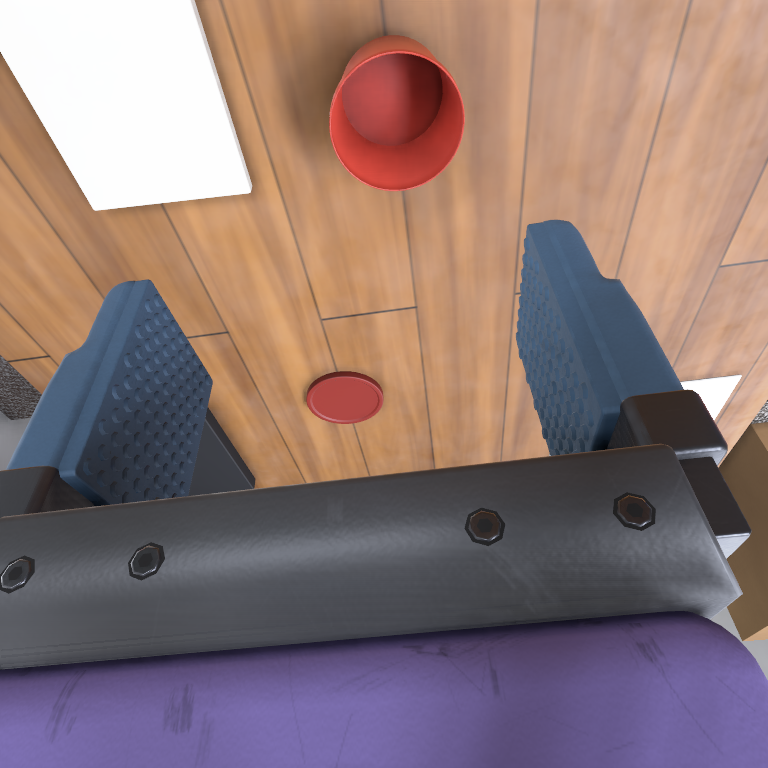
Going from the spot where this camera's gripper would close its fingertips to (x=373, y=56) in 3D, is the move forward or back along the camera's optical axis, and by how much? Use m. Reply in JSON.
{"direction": "forward", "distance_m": 0.171}

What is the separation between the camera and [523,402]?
659 mm

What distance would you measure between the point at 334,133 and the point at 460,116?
8.4cm

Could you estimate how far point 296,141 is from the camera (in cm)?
39.1

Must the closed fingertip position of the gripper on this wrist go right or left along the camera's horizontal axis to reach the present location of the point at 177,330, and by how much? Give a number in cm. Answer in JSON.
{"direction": "left", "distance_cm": 4.3}

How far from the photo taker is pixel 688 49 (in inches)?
13.98

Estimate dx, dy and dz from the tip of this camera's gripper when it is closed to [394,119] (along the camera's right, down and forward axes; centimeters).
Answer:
(1.7, -17.8, 25.0)

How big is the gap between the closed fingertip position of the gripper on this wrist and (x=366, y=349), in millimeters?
440

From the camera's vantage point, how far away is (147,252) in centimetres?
46.0

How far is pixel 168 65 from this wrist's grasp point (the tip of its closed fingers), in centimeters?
31.2

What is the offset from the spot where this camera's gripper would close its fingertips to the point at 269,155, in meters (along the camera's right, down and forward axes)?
(-0.080, -0.160, 0.268)

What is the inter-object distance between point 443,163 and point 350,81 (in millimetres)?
87

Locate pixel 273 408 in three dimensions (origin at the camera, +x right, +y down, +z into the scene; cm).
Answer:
(-13.9, 3.1, 64.3)

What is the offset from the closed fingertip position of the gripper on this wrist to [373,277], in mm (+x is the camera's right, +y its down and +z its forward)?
(-1, -85, 364)

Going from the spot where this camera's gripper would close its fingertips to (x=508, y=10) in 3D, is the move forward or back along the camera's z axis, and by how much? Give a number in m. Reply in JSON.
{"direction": "forward", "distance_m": 0.203}

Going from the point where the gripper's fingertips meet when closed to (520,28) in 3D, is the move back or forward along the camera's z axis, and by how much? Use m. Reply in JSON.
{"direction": "forward", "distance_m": 0.211}

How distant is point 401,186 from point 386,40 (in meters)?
0.088

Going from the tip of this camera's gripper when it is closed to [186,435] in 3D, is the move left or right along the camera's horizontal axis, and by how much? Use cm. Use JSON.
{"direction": "left", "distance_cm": 4.0}

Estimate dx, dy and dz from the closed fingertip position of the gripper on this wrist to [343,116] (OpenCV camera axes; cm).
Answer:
(-2.0, -17.5, 23.9)

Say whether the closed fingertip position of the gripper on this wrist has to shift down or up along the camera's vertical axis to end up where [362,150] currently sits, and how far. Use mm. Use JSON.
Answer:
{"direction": "up", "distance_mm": 155}
